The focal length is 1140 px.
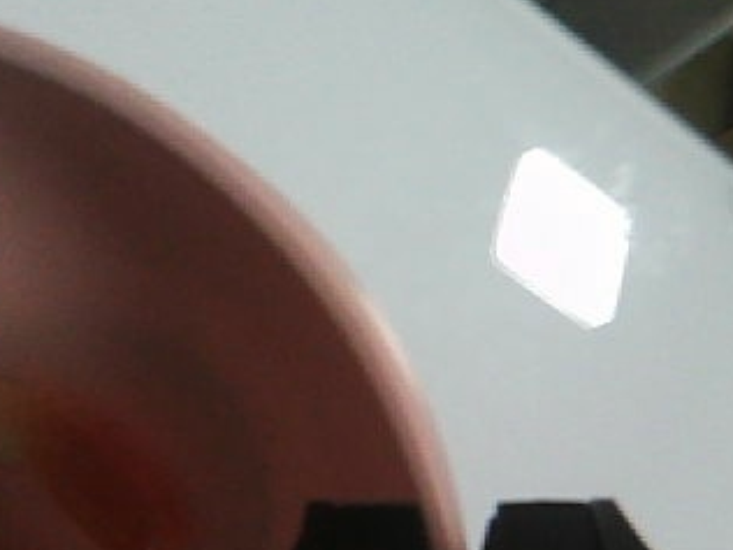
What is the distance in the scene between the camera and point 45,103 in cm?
14.5

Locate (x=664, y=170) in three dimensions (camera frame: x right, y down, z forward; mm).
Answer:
(183, -64, 693)

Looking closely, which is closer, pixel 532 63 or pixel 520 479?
pixel 520 479

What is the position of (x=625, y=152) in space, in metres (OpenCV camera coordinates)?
(0.155, -0.074, 0.678)

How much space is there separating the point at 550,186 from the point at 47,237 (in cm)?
49.3

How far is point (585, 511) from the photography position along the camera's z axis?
10.7 cm

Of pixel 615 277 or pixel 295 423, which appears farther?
pixel 615 277

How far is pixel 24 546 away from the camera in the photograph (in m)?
0.171

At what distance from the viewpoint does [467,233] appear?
574 mm

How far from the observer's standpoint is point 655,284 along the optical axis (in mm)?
643

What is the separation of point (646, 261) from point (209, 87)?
0.899 ft

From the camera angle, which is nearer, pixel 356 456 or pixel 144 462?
pixel 356 456

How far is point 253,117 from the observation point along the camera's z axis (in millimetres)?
529

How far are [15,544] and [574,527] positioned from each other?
0.097 metres

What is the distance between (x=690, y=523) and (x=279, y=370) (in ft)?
1.562

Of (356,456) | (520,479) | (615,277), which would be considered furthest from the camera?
(615,277)

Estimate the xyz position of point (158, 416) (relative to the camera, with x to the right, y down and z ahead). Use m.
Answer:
(-0.030, 0.020, 0.167)

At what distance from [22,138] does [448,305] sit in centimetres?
41.0

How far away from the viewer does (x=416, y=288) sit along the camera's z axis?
1.772 ft

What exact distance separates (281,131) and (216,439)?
38.2 cm

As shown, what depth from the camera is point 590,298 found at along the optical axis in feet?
1.990

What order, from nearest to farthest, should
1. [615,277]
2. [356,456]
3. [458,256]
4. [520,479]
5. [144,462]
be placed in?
[356,456], [144,462], [520,479], [458,256], [615,277]

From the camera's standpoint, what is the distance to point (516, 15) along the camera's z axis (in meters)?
0.670
